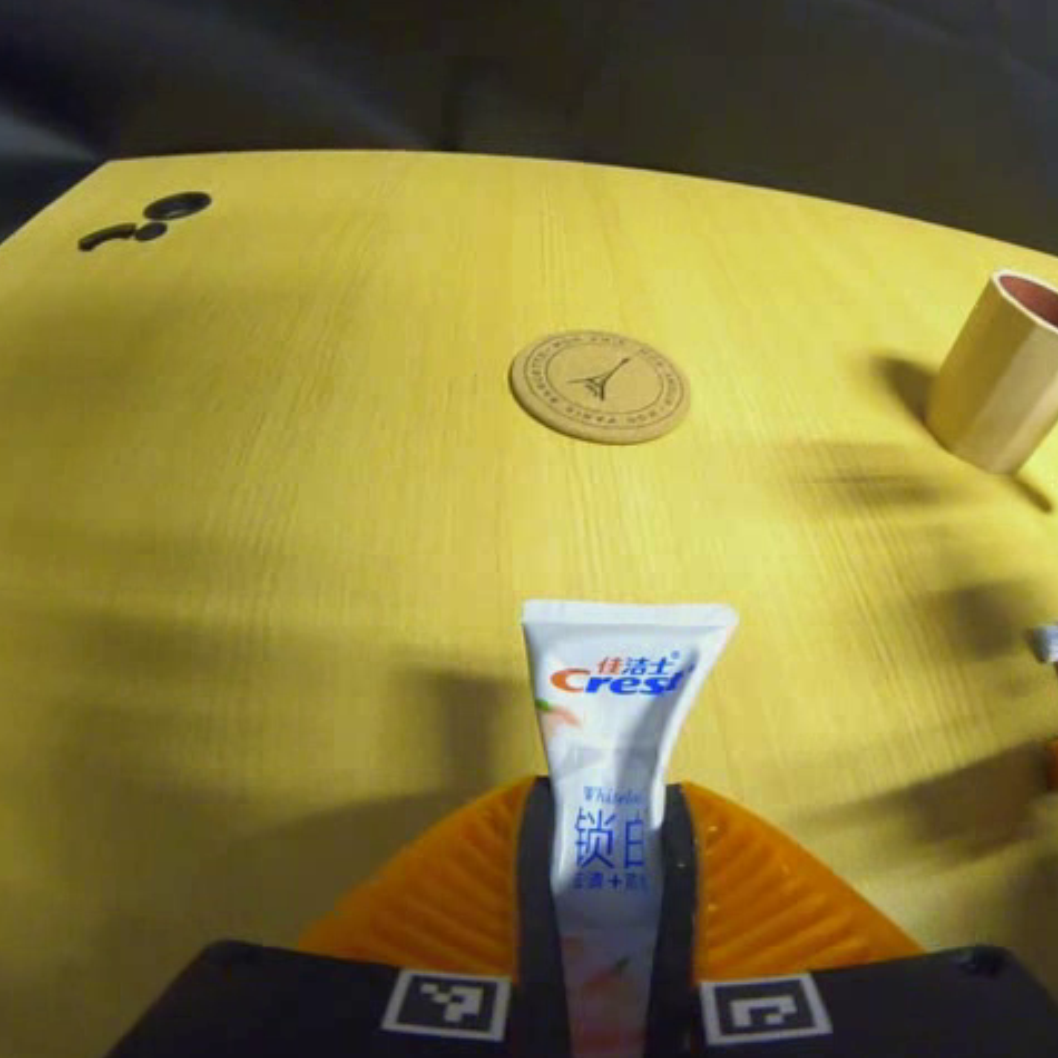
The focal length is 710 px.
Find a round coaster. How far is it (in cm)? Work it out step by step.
Pixel: (593, 384)
Edges: (511, 386), (684, 386)
Apparent span = 684 − 511 = 173 px
Actual span ≈ 8.3 cm
Distance from the camera = focal length × actual span / apparent span = 710 × 8.3 / 173 = 34.1 cm
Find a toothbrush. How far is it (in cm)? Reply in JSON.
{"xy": [1050, 640], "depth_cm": 24.9}
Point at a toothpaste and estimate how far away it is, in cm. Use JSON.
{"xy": [624, 658], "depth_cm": 12.9}
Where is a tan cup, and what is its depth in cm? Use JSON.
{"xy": [1030, 357], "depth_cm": 28.4}
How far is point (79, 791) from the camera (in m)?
0.14
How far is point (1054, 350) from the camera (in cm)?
27.5
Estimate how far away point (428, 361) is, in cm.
32.1
